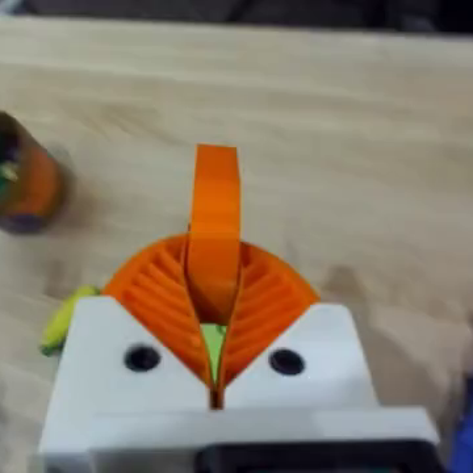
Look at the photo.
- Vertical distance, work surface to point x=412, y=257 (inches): 0
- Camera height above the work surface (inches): 20
